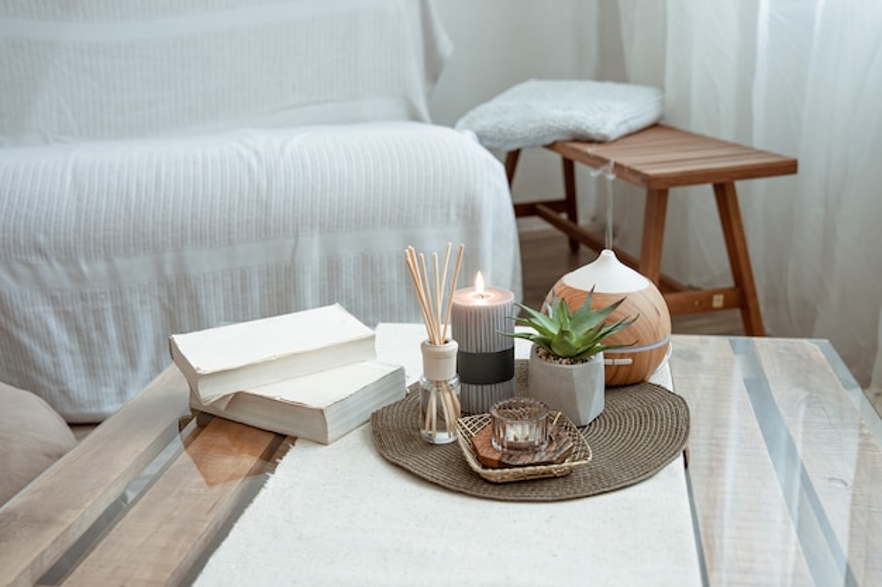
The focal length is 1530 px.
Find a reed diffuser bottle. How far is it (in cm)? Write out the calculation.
Position in the image: (437, 346)
Opposite edges: (433, 254), (441, 444)
Size in the image = √((441 − 433)² + (444 − 254)²) = 190 px
Actual size ≈ 21.5 cm
Depth = focal length × actual size ÷ size in the image = 1530 × 21.5 ÷ 190 = 173.1 cm
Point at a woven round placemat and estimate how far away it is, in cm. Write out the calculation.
Position in the image: (610, 439)
Opposite edges: (385, 456), (686, 437)
Size in the image = √((686 − 385)² + (456 − 437)²) = 302 px
Actual size ≈ 33.7 cm
Depth = focal length × actual size ÷ size in the image = 1530 × 33.7 ÷ 302 = 170.7 cm
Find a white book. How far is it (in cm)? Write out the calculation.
Position in the image: (314, 400)
Opposite edges: (193, 408), (405, 389)
Size in the image = √((405 − 193)² + (408 − 389)²) = 213 px
Actual size ≈ 24.8 cm
Depth = focal length × actual size ÷ size in the image = 1530 × 24.8 ÷ 213 = 178.1 cm
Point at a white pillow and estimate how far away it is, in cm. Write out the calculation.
Position in the image: (562, 113)
Opposite edges: (457, 124), (662, 103)
Size in the image = √((662 − 457)² + (124 − 103)²) = 206 px
Actual size ≈ 44.6 cm
Depth = focal length × actual size ÷ size in the image = 1530 × 44.6 ÷ 206 = 331.3 cm
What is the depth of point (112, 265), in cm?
276.7
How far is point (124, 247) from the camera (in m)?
2.762
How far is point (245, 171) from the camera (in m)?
2.840
